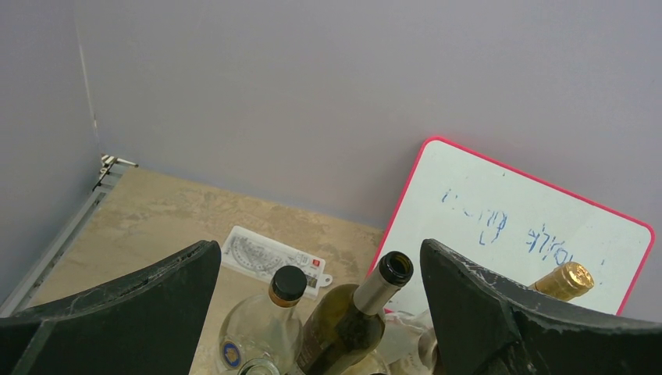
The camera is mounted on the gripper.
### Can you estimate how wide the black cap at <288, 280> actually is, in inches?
1.1 inches.

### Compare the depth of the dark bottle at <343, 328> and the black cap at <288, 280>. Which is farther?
The dark bottle.

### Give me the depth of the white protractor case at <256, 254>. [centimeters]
56.7 centimeters.

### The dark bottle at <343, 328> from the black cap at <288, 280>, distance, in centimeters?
8.9 centimeters.

